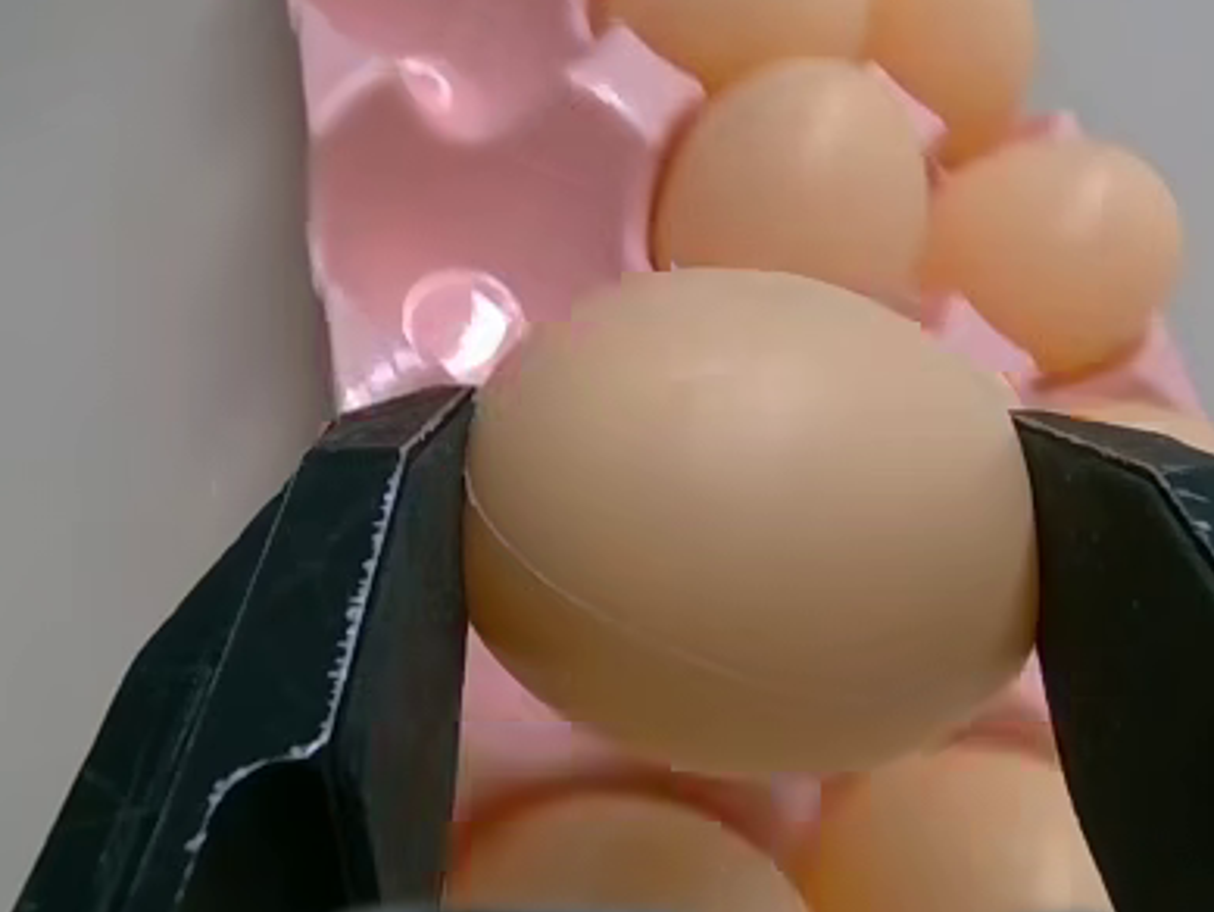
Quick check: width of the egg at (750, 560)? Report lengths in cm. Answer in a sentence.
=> To grasp the egg at (750, 560), the gripper must open about 4.2 cm.
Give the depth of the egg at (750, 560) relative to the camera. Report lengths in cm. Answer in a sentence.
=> Measured from the camera, the egg at (750, 560) is 8.5 cm away.
